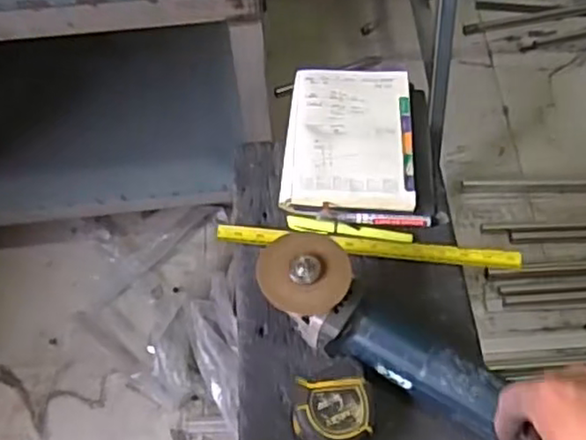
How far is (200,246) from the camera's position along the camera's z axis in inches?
46.77

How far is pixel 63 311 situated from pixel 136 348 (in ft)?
0.486

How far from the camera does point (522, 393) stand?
429 mm

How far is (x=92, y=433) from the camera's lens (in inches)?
41.48

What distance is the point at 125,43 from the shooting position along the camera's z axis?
1254 mm

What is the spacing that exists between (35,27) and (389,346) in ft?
1.707

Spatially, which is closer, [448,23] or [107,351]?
[448,23]

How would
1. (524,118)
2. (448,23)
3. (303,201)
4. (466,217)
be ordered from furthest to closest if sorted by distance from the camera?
(524,118) → (466,217) → (448,23) → (303,201)

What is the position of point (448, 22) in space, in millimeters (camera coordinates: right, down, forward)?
(227, -289, 972)

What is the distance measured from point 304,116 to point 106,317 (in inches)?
21.73

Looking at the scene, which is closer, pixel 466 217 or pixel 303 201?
pixel 303 201

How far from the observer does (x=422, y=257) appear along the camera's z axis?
0.735 metres

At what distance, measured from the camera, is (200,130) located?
120.5cm

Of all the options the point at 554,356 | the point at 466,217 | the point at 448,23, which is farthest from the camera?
the point at 466,217

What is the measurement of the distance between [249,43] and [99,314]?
57.0cm

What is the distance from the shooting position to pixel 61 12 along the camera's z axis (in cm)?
74.8

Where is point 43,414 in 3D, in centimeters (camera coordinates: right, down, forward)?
(-39.7, 31.1, 107.3)

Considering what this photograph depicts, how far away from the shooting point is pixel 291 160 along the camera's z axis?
0.781 meters

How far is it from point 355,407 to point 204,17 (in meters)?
0.460

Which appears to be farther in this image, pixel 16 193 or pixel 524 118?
pixel 524 118

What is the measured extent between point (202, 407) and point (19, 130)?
0.629m

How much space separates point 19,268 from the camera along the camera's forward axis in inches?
46.87

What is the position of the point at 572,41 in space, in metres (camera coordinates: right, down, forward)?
(0.591, -0.378, 1.396)
